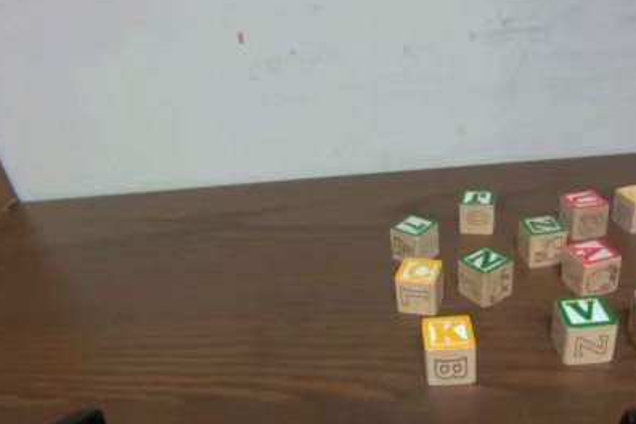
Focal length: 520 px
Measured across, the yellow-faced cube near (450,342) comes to 3 centimetres.
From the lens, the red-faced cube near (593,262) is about 36 centimetres away.
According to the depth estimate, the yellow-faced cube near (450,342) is 31 centimetres from the camera.
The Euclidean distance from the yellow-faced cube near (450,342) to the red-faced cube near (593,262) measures 13 centimetres.
